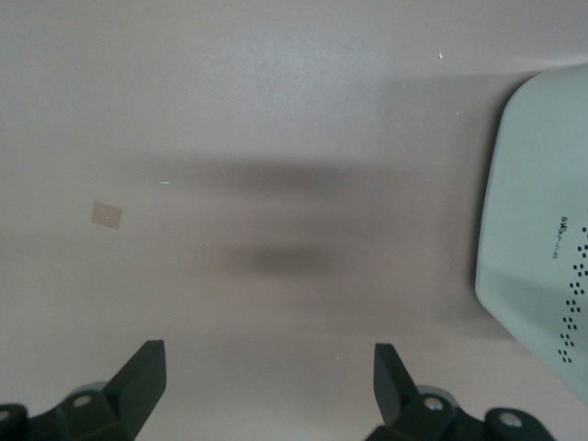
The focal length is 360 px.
what correction lines the end effector up with the point seen at (541, 266)? horizontal and vertical
Give it in meters.

right by 0.200 meters; up by 0.013 meters

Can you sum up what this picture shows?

A plain greyish surface has a small tan square on it, with a pale green object with rounded corners at the right and two black gripper fingers at the bottom.

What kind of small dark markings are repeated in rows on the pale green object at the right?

Dots

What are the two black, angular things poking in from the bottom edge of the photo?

They are the fingers of a gripper.

In the approach direction, what's the distance between the fingertips and the point seen at (541, 266)? Give it in meters.

0.107 meters

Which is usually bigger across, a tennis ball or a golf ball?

A tennis ball

